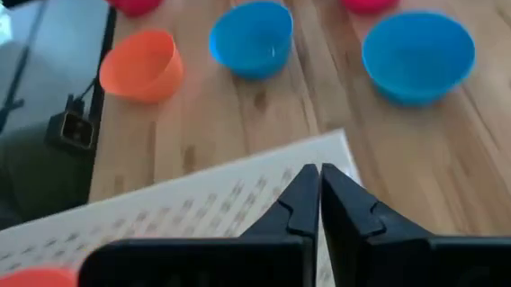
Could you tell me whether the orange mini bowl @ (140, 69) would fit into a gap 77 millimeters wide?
No.

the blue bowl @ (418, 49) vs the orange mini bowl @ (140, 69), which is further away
The orange mini bowl.

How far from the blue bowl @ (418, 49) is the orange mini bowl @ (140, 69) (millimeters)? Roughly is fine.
412 millimeters.

